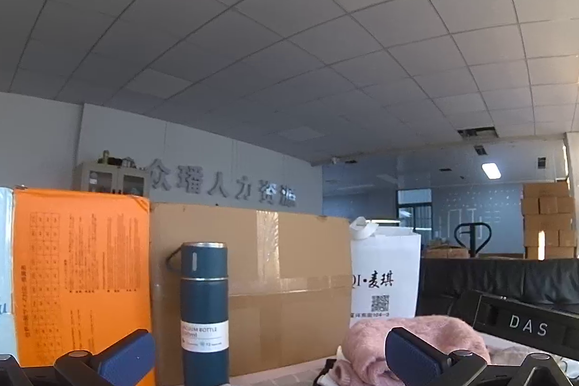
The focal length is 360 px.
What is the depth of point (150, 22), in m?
2.16
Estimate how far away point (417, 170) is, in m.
5.72
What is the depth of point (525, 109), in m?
3.11
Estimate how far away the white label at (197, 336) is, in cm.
46.7
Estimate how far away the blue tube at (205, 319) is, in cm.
47.7
